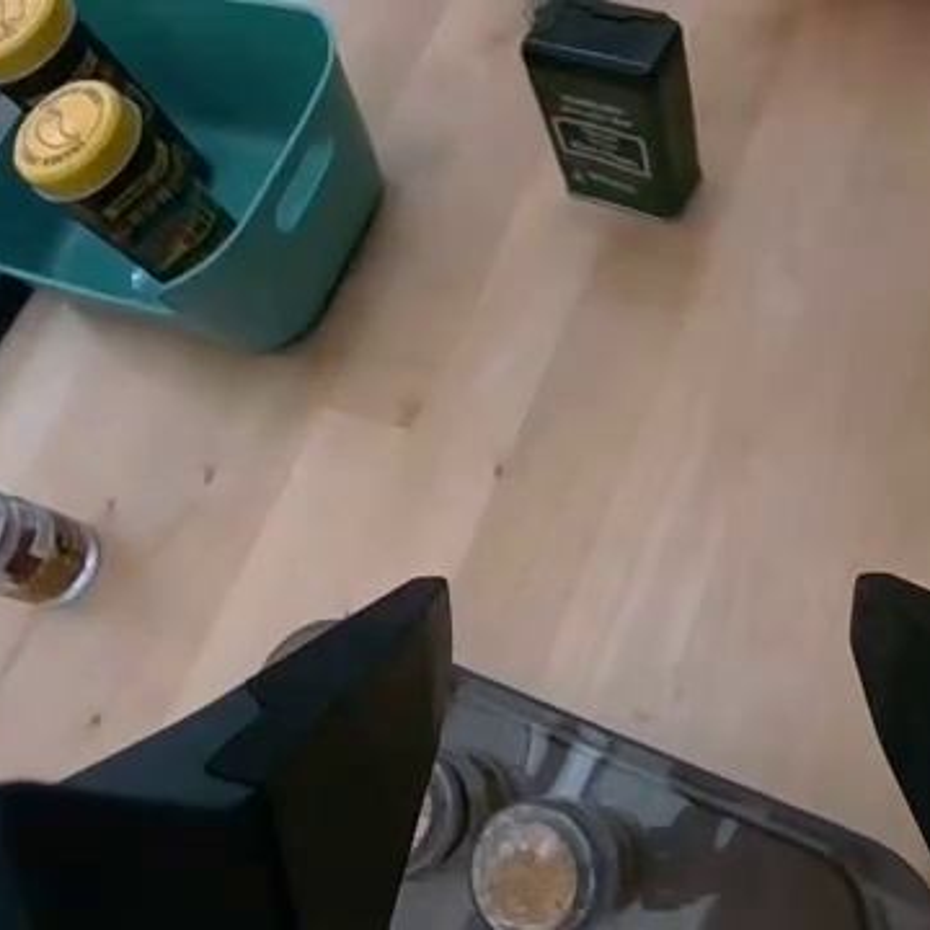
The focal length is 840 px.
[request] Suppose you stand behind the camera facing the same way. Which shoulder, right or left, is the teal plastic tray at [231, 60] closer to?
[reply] Left
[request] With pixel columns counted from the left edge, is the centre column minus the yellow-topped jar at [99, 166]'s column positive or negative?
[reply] Positive
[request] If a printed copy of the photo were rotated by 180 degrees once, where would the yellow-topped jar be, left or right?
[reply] Right
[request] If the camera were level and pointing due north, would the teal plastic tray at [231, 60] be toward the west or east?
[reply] West
